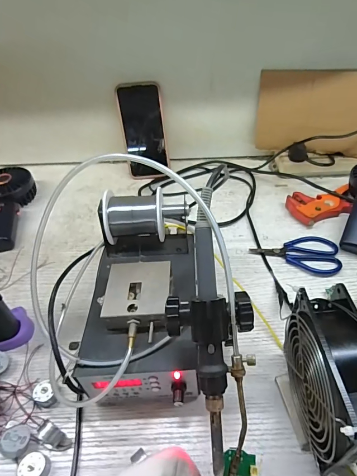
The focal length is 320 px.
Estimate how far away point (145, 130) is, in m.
0.592
